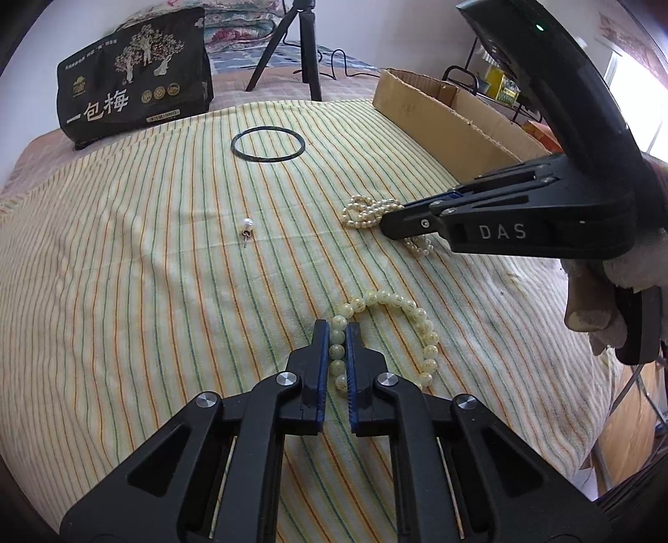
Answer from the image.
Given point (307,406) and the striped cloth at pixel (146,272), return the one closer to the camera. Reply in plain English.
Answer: Point (307,406), it seems.
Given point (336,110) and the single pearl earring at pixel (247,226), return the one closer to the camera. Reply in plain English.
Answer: The single pearl earring at pixel (247,226), it seems.
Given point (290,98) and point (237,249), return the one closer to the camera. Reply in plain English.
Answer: Point (237,249), it seems.
